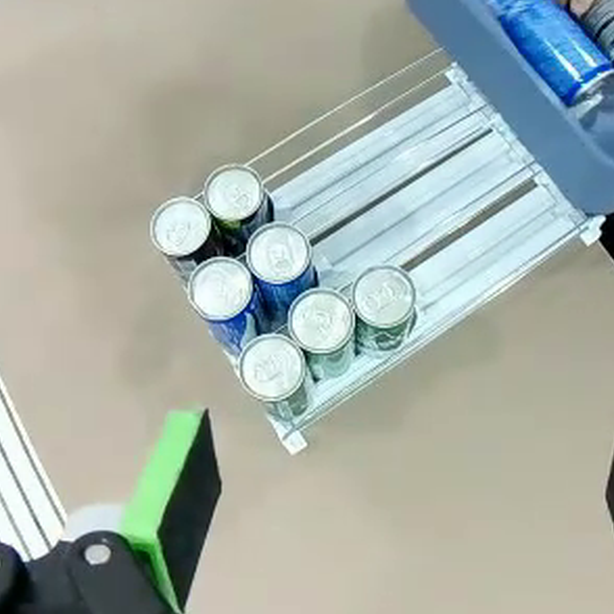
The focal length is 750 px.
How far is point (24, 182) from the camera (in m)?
0.752
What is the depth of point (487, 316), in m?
0.722
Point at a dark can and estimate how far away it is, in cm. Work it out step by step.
Location: (222, 293)
Edges: (205, 319), (253, 286)
Size in the image = sqrt((253 - 205)**2 + (319 - 286)**2) = 58 px
Physical size ~ 4.6 cm
Depth = focal length * physical size / size in the image = 750 * 4.6 / 58 = 59.5 cm
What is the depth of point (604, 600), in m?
0.627
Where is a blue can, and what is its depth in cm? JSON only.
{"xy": [548, 36], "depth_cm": 51.5}
